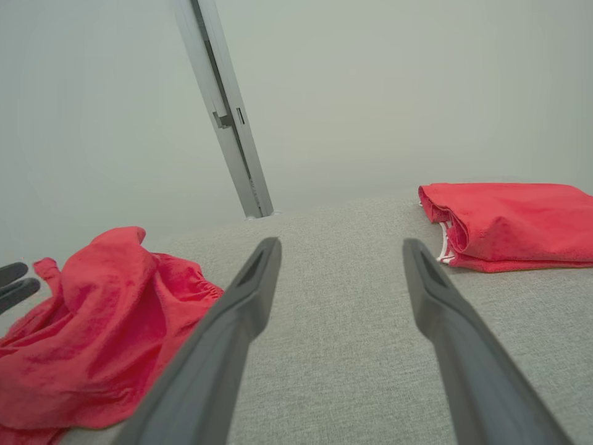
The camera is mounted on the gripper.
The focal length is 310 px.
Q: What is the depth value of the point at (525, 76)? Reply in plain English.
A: About 636mm from the camera.
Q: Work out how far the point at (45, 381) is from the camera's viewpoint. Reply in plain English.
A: Its depth is about 209mm.
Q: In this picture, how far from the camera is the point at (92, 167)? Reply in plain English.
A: Around 760mm.
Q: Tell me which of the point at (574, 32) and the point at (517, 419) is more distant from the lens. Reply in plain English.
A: The point at (574, 32) is further away.
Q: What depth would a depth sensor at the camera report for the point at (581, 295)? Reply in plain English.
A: Looks like 222mm.
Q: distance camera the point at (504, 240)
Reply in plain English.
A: The camera is 260mm from the point at (504, 240).
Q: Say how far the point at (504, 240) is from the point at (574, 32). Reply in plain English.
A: Close to 693mm.
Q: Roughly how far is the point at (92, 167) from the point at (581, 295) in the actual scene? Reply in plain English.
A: roughly 910mm
